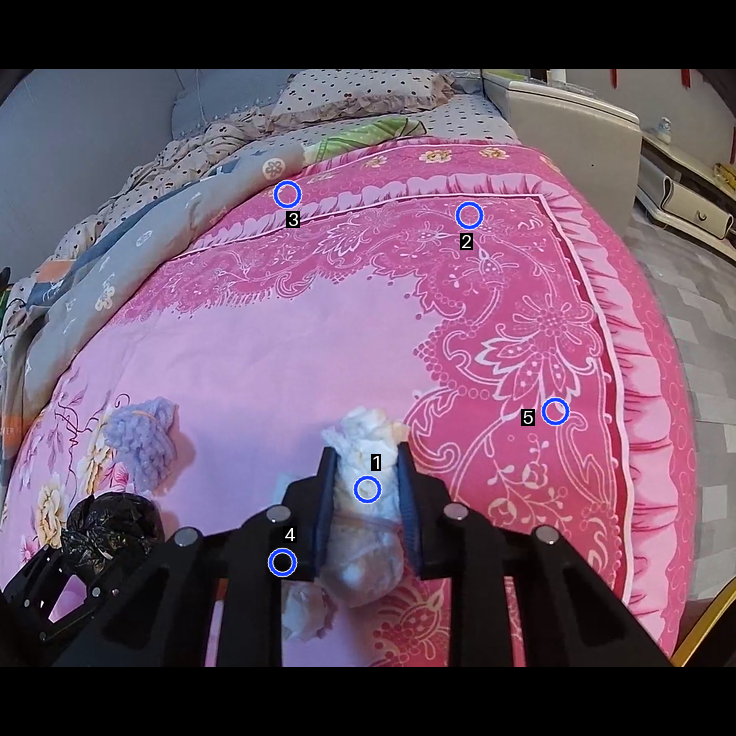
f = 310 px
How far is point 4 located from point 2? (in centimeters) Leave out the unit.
27.9
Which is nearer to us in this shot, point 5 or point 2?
point 5
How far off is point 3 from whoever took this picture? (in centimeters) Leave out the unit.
38.7
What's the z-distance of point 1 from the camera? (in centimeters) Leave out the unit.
9.9
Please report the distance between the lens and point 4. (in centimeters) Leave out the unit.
6.2
